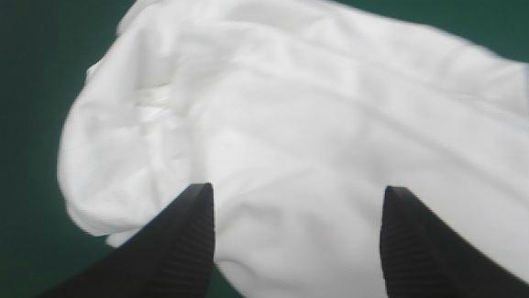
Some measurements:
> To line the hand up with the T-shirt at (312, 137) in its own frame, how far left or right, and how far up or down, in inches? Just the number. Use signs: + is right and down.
(0.4, 1.4)
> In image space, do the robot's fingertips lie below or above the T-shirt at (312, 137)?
below
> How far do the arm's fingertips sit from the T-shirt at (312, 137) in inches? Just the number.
5.1
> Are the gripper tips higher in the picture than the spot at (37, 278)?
yes
